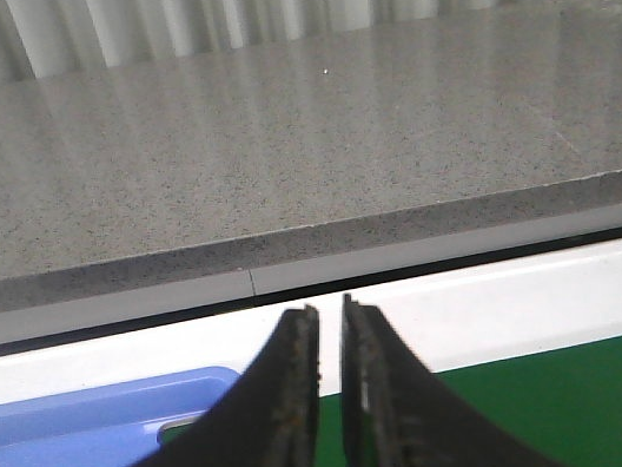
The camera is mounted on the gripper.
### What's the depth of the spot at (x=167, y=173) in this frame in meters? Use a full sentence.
The spot at (x=167, y=173) sits 0.706 metres from the camera.

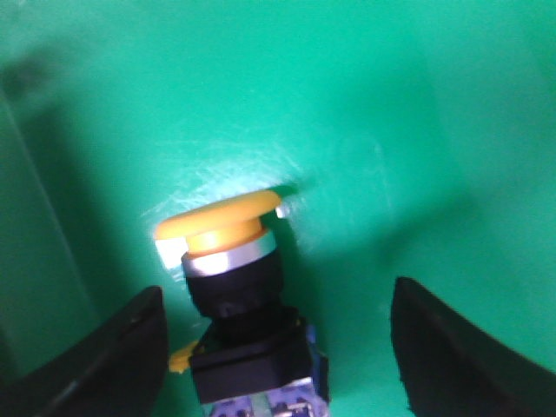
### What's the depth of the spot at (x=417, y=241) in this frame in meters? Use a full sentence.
The spot at (x=417, y=241) sits 0.148 metres from the camera.

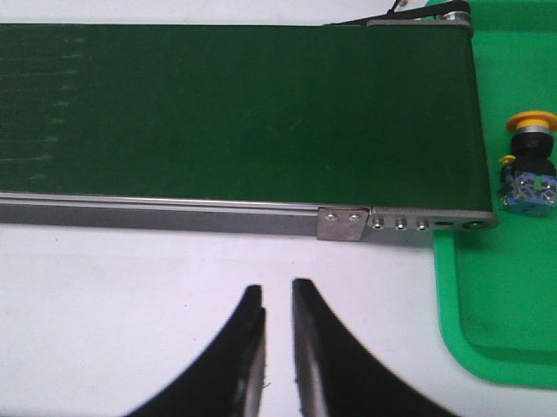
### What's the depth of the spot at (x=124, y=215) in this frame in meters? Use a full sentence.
The spot at (x=124, y=215) sits 0.314 metres from the camera.

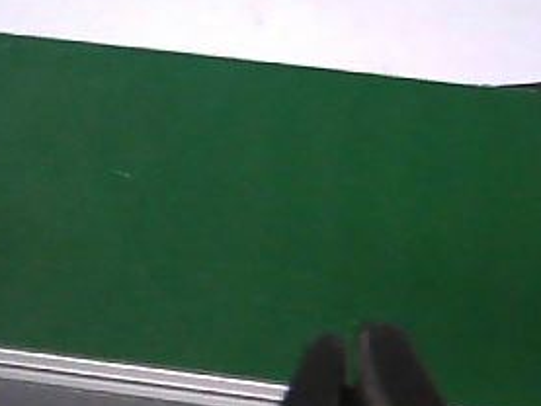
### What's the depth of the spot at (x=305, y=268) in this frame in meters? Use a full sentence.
The spot at (x=305, y=268) sits 0.342 metres from the camera.

